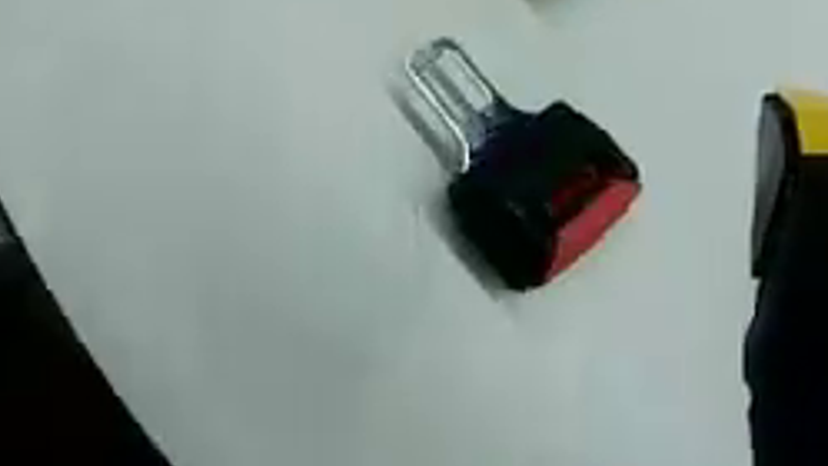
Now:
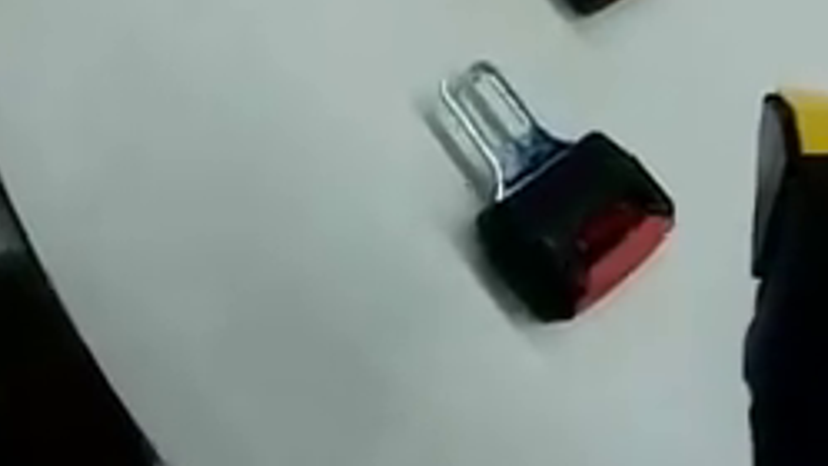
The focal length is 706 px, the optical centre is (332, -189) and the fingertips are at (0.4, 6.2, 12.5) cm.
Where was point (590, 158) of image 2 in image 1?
[553, 127]
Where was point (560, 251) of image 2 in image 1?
[527, 218]
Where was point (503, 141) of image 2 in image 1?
[467, 114]
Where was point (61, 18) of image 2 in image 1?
[35, 14]
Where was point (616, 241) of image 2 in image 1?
[583, 205]
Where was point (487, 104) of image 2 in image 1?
[449, 79]
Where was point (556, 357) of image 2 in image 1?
[529, 323]
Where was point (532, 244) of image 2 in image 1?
[501, 212]
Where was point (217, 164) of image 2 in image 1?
[189, 147]
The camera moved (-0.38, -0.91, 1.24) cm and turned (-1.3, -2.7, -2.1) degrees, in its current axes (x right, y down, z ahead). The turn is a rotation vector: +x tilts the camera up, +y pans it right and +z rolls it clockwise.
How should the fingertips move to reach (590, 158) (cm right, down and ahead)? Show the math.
Same point in image 1: (553, 127)
Lens distortion: too large to triangulate
Estimated depth ~ 19.9 cm
Right of the camera ~ 8.4 cm
Down from the camera ~ 11.3 cm
Offset = (right, down, depth) - fingertips = (8.4, 11.3, 19.9) - (0.4, 6.2, 12.5) = (8.0, 5.1, 7.4) cm
If I closed now, would that point be between the fingertips? no
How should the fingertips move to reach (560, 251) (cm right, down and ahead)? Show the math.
Same point in image 1: (527, 218)
Lens distortion: too large to triangulate
Estimated depth ~ 17.5 cm
Right of the camera ~ 6.9 cm
Down from the camera ~ 13.3 cm
Offset = (right, down, depth) - fingertips = (6.9, 13.3, 17.5) - (0.4, 6.2, 12.5) = (6.5, 7.1, 5.0) cm
If I closed now, would that point be between the fingertips? no
